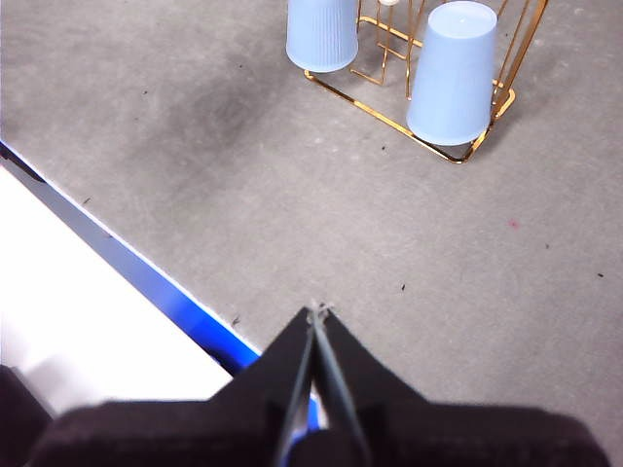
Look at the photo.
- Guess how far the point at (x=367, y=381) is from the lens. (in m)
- Looks like 0.087 metres.
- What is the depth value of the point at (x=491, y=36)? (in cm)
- 36.2 centimetres or so.
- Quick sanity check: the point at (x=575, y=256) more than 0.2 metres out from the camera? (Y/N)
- Y.
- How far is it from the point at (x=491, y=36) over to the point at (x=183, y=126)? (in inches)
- About 13.3 inches, straight-line.
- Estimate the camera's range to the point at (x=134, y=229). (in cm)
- 45.7 centimetres.
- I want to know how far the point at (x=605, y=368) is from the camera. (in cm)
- 38.2 centimetres.
